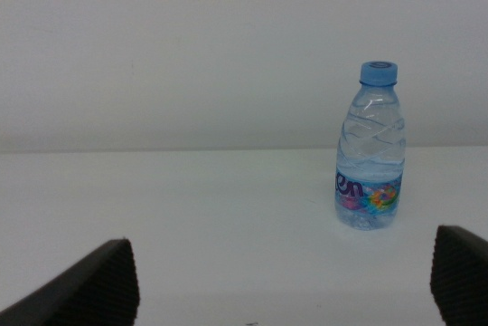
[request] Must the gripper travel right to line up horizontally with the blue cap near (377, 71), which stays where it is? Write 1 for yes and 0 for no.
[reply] 1
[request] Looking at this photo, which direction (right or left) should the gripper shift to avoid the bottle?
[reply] left
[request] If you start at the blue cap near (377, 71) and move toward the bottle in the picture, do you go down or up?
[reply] down
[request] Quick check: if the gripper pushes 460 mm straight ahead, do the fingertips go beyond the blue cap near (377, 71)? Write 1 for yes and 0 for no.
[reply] 1
